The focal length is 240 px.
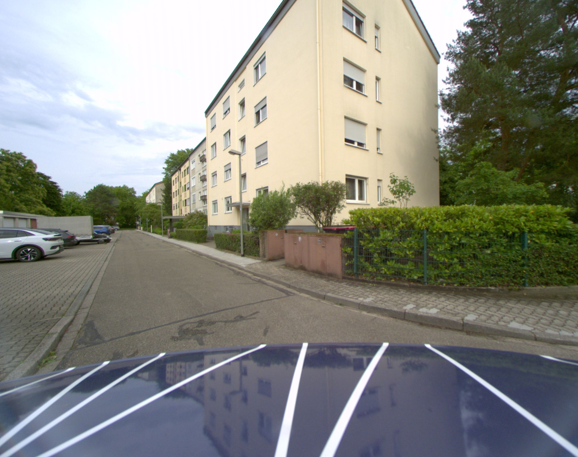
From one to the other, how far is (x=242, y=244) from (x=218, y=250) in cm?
374

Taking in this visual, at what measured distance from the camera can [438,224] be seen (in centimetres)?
458

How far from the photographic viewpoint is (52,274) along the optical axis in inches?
366

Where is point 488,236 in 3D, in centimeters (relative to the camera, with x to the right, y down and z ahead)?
(381, 16, 426)

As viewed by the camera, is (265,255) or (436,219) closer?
(436,219)

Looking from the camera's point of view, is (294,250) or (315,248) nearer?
(315,248)

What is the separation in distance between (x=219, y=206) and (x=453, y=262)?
20491mm

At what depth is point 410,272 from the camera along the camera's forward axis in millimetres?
4764

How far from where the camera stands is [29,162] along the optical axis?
39517 mm

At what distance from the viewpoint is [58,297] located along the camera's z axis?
6.27 m

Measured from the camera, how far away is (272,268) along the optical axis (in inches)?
326

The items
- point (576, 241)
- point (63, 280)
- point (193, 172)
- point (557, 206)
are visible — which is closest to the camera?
point (576, 241)

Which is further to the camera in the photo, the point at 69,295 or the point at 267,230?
the point at 267,230

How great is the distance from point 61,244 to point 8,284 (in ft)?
19.0

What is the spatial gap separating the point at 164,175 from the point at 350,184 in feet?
209

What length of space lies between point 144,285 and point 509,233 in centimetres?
862

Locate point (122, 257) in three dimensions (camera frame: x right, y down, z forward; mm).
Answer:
(-8699, 1514, 13256)

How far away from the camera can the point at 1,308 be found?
5722 mm

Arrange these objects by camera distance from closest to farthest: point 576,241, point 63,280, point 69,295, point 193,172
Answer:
point 576,241, point 69,295, point 63,280, point 193,172

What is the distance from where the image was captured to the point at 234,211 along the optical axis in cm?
1954

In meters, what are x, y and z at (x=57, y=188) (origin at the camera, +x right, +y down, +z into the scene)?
(-43.37, -7.53, 48.11)

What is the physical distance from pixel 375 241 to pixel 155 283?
614 cm

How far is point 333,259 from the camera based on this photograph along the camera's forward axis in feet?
19.1
